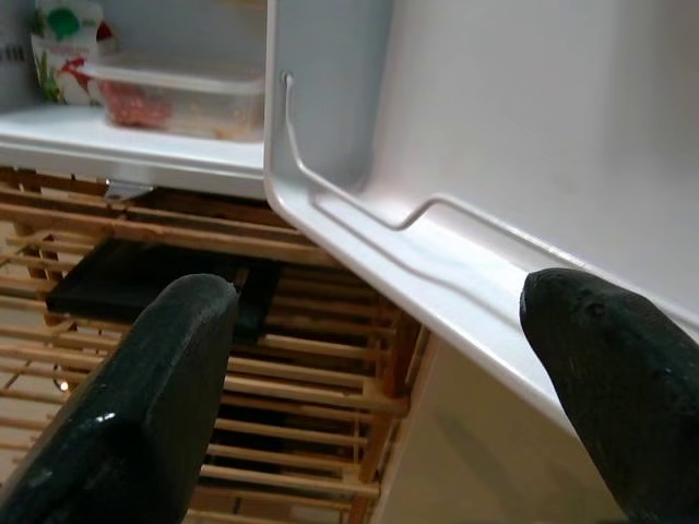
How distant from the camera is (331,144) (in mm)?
288

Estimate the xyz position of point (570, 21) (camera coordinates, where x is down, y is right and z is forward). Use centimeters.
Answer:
(-9.4, 8.8, 17.7)

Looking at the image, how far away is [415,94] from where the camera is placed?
0.253 metres

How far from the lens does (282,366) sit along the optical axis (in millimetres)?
530

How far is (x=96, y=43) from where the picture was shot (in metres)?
0.488

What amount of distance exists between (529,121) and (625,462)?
16.3 cm

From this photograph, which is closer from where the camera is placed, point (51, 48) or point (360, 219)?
point (360, 219)

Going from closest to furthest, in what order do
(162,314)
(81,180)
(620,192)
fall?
(162,314), (620,192), (81,180)

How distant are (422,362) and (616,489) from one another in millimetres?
393

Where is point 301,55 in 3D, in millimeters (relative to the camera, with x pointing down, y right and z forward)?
(-116, -28, 255)

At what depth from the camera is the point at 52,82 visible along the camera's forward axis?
49.4 centimetres

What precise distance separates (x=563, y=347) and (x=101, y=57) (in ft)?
1.827

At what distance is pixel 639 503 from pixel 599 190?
0.141 m

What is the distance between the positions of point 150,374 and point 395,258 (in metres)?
0.165

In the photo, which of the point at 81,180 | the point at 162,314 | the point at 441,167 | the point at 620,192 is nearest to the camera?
the point at 162,314

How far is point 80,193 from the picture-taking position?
0.447 m

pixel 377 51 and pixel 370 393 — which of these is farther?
pixel 370 393

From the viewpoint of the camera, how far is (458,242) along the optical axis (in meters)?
0.223

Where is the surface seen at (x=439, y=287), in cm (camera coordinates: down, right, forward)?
(1.4, 4.0, 20.0)

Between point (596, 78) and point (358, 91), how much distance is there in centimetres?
14.4

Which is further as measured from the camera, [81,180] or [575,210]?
[81,180]

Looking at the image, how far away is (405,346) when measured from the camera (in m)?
0.463

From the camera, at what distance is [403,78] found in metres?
0.259
